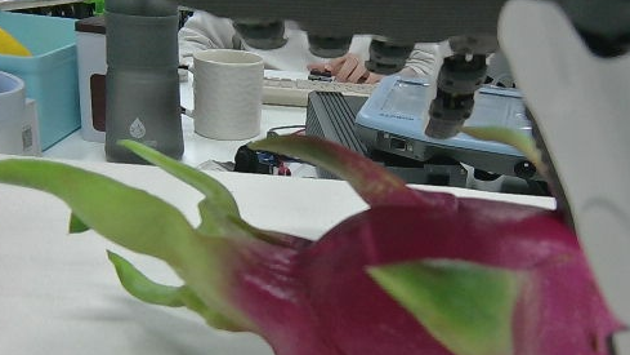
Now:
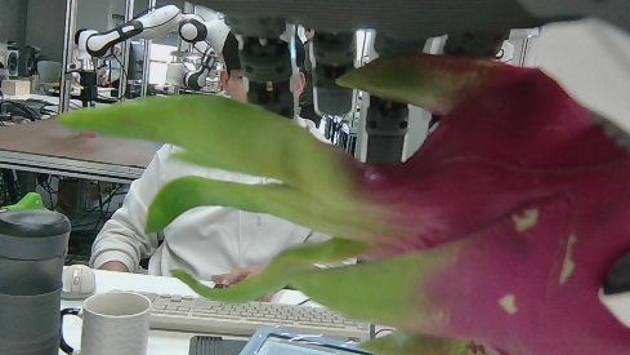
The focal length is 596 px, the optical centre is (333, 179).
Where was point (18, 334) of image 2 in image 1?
[140, 63]
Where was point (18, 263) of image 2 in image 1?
out of view
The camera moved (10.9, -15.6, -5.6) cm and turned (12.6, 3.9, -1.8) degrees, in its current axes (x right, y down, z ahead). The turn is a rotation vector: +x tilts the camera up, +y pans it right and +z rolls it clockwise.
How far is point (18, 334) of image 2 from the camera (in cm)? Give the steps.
In image 1: (140, 63)
Lens distortion: small
Corrected for the turn = (140, 63) rotated by (-12.6, -3.9, 1.8) degrees = (100, 188)
Parallax in y = 188 − 334 = -146 px
Pixels from centre = 188 − 179 = 9 px
Depth = (focal length × move down − pixels from centre × move ahead) ÷ parallax = (596 × (-15.6) − 9 × (-5.6)) ÷ (-146) = (-9297.6 − (-50.4)) ÷ (-146) = -9247.2 ÷ (-146) = 63.3 cm
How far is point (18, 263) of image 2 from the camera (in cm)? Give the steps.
In image 1: out of view, so can't triangulate
Estimated depth ≈ 61.6 cm
